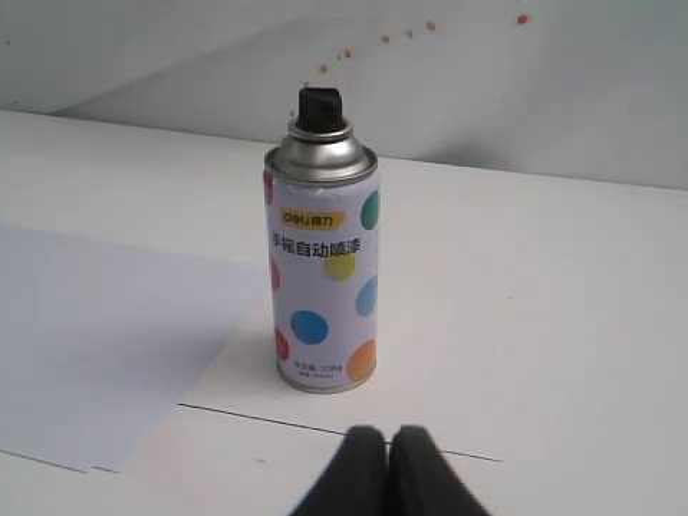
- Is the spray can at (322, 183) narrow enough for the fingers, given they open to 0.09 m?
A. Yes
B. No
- A. Yes
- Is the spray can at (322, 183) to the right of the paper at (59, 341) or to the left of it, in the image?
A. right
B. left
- A. right
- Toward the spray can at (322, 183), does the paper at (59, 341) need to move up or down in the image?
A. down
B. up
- B. up
